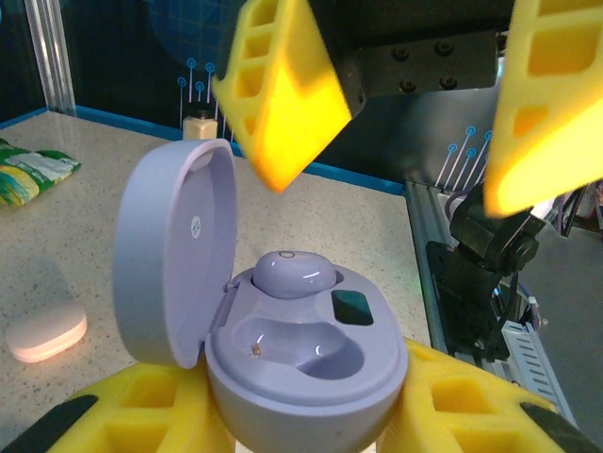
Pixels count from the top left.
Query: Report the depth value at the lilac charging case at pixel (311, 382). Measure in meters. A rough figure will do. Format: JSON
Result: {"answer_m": 0.06}
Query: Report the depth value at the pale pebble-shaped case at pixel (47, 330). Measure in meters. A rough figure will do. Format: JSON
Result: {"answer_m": 0.31}
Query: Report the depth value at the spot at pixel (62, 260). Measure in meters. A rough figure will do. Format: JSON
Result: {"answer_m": 0.40}
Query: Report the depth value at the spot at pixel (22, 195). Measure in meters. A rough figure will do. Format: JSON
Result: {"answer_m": 0.45}
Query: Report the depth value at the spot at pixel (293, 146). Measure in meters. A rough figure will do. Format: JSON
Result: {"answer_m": 0.12}
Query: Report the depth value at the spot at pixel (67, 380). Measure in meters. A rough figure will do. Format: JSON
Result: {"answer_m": 0.30}
